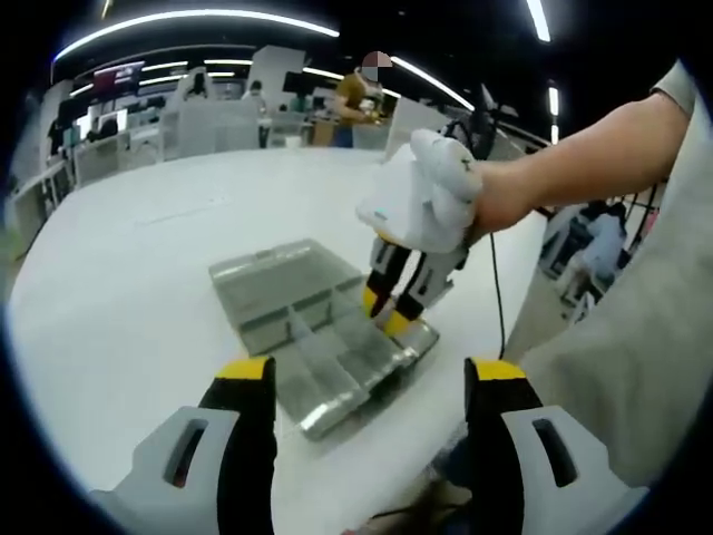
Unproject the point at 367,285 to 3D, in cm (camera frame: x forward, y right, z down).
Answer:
(25.0, 0.1, 2.8)

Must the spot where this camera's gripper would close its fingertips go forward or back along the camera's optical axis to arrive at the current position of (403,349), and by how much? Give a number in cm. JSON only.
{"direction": "forward", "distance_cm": 8.6}

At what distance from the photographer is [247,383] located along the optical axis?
0.077 meters

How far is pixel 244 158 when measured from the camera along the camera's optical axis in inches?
31.53

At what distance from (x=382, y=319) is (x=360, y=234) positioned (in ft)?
0.804

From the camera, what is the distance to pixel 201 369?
0.571 ft

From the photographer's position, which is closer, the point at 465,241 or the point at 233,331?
the point at 465,241

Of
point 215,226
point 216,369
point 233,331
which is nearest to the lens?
point 216,369

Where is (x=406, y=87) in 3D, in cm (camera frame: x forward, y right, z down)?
(376.7, 78.9, -343.2)

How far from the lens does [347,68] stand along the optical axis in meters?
3.600

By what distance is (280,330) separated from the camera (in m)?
0.223

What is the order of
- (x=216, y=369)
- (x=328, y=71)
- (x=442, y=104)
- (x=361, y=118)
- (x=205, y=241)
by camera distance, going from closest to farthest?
(x=216, y=369)
(x=205, y=241)
(x=361, y=118)
(x=328, y=71)
(x=442, y=104)

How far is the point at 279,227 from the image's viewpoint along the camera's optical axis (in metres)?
0.420

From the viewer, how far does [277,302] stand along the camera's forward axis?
25.3 cm

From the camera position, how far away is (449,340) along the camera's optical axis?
28.5 cm

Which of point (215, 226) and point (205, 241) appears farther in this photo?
point (215, 226)

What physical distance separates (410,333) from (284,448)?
6.49 inches

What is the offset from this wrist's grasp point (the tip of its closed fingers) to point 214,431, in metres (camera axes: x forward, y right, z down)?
(-0.077, -0.045, 0.003)

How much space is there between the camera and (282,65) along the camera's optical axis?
10.526 ft

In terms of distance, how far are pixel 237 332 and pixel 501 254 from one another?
60.5 cm

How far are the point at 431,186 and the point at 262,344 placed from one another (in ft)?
0.684

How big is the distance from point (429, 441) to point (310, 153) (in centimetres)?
115.2

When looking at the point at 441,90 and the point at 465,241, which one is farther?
the point at 441,90

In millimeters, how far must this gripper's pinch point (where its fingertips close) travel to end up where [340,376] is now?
69

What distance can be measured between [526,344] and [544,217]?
0.936 metres

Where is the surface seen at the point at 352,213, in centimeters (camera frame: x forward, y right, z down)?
(53.7, -3.2, -10.6)

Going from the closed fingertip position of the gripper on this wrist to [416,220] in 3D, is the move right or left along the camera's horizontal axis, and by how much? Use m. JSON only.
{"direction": "right", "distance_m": 0.031}
